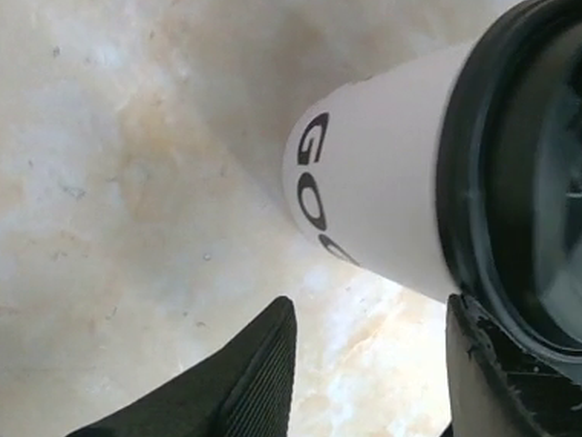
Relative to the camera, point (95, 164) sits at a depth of 8.2 in.
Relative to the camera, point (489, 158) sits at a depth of 5.2 in.
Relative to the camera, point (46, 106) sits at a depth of 7.9 in.
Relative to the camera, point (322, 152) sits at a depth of 8.0 in.
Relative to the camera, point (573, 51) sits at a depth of 5.1 in.
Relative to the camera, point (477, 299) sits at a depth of 5.4 in.
